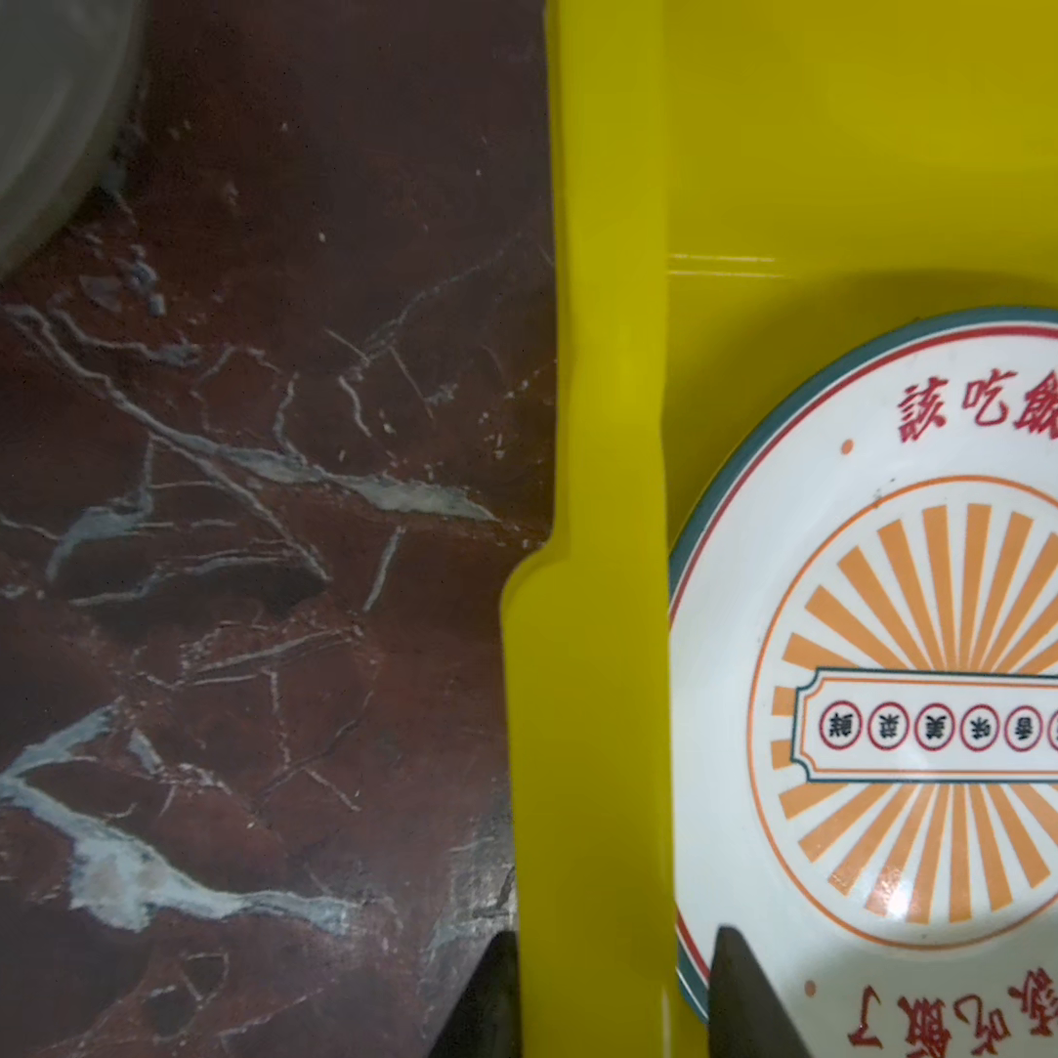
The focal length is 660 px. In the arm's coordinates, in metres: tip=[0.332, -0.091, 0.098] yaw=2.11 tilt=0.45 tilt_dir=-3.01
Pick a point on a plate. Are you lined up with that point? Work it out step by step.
Plate: at (997, 624)
Where the gripper would land: (611, 964)
Error right in the image ~ 0.122 m
Error up in the image ~ 0.035 m
Image right, in the arm's axes = (cos(yaw), sin(yaw)) = (cos(2.11), sin(2.11)) = (-0.513, 0.858)
Image up, in the arm's axes = (-sin(yaw), cos(yaw)) = (-0.858, -0.513)
Move = error right * image right + error up * image up = 0.122 * (-0.513, 0.858) + 0.035 * (-0.858, -0.513) = (-0.093, 0.087) m
Target = tip + move = (0.332, -0.091) + (-0.093, 0.087) = (0.239, -0.004) m
Length of the move = sqrt((-0.093)**2 + 0.087**2) = 0.127 m
Lined up (within 0.02 m)? 0.127 >= 0.02, so no
